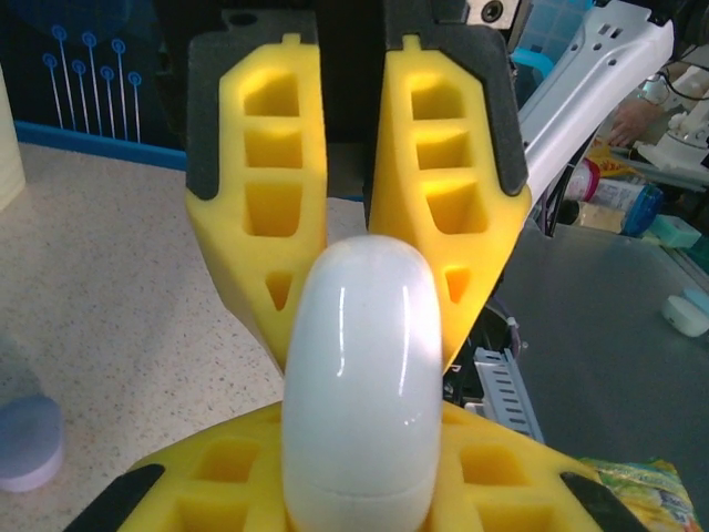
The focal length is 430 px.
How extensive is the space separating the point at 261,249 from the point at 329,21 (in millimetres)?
61

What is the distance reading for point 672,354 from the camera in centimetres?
53.7

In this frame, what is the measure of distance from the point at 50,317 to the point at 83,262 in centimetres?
7.8

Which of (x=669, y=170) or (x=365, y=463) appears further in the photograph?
(x=669, y=170)

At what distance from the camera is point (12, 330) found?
1.171ft

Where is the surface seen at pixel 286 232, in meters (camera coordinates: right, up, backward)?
(-0.014, 0.007, -0.087)

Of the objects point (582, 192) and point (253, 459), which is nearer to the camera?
point (253, 459)

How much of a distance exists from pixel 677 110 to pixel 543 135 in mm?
1044

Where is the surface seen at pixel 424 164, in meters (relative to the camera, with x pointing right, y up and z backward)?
(0.014, 0.020, -0.087)

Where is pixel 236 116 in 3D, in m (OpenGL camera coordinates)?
(-0.022, 0.028, -0.080)

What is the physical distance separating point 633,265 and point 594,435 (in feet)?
1.296

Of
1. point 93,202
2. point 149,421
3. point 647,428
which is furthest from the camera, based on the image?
point 93,202

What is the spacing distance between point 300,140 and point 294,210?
13mm

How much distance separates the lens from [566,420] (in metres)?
0.416

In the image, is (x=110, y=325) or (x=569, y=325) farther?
(x=569, y=325)

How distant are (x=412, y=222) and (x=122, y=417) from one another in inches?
12.99

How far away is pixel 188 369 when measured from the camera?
36.7 cm

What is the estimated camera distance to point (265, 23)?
90 mm

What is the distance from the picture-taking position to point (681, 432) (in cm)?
43.8

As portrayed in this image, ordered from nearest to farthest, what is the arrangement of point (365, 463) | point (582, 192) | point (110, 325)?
point (365, 463), point (110, 325), point (582, 192)

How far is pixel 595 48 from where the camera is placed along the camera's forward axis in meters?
0.339

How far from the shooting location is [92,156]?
23.09 inches

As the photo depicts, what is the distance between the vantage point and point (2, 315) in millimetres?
366
